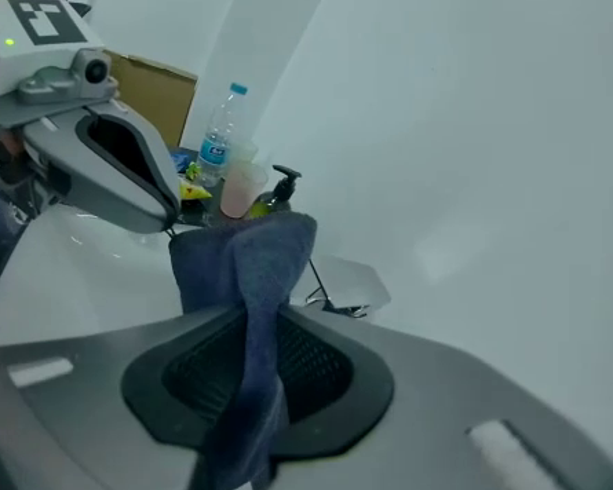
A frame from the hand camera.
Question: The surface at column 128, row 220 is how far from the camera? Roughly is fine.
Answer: approx. 0.09 m

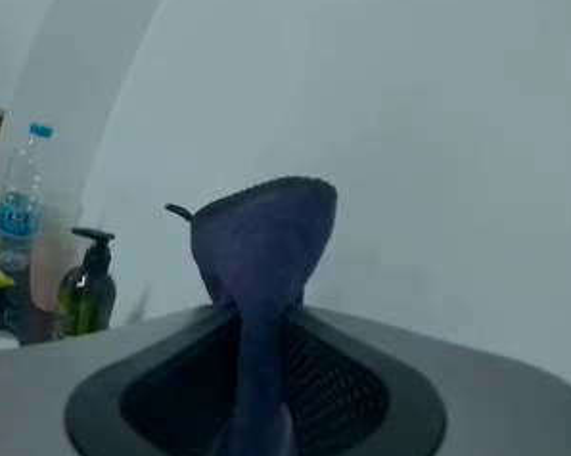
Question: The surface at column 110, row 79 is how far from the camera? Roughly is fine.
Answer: approx. 0.46 m

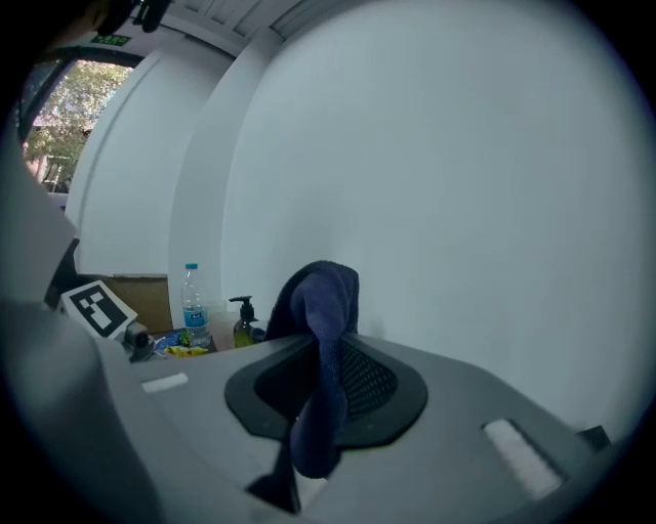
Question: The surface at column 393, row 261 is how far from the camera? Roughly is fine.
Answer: approx. 0.18 m

